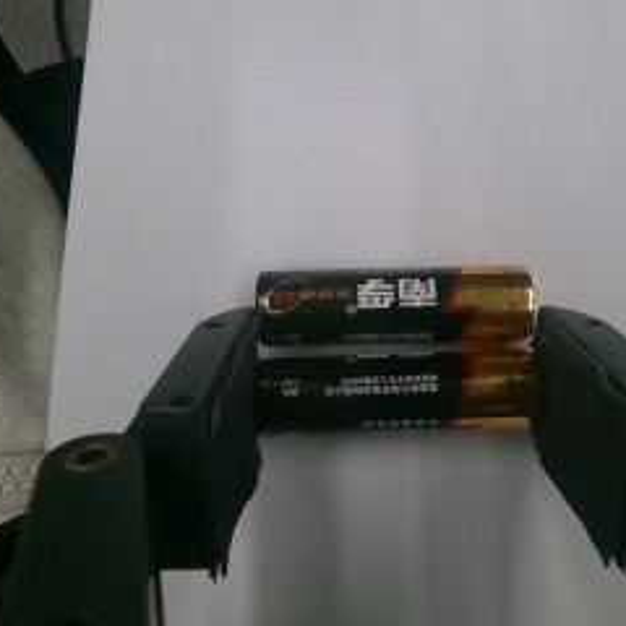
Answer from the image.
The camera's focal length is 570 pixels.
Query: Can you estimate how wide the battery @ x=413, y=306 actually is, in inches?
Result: 0.5
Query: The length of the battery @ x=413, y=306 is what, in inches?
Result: 1.7
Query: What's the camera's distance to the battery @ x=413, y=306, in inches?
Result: 3.5
